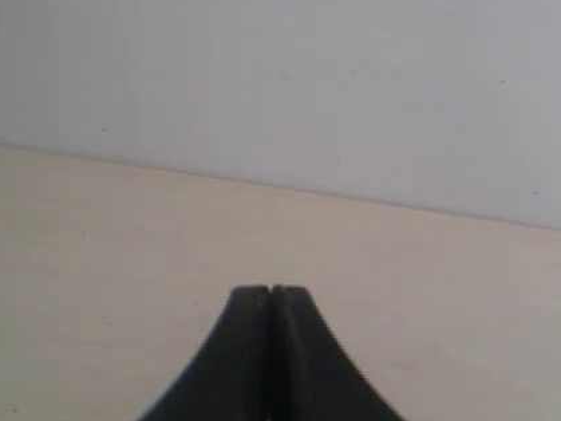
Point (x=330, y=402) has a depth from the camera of 0.08 m.
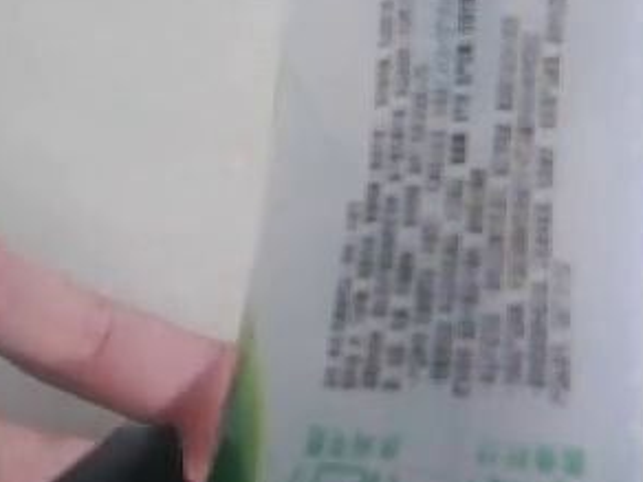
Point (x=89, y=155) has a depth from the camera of 0.31 m.
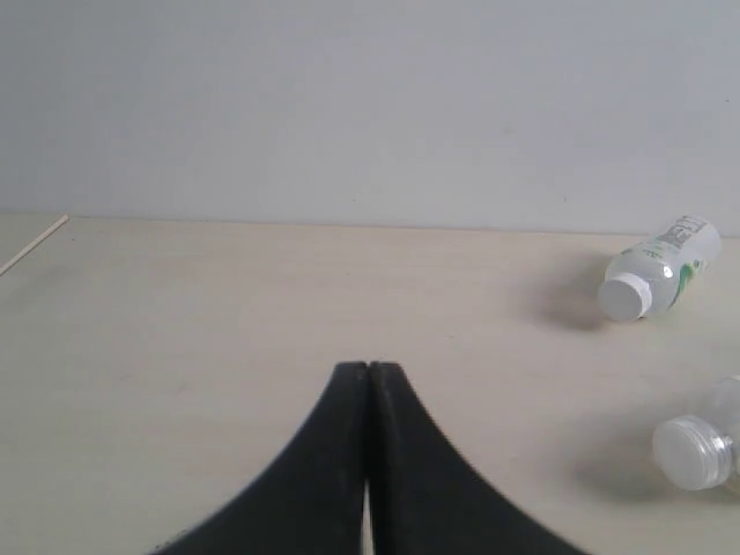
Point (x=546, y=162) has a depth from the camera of 0.66 m.
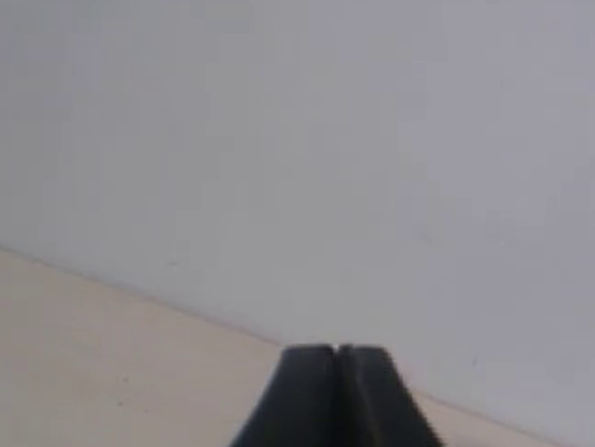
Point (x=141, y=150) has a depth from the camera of 0.68 m.
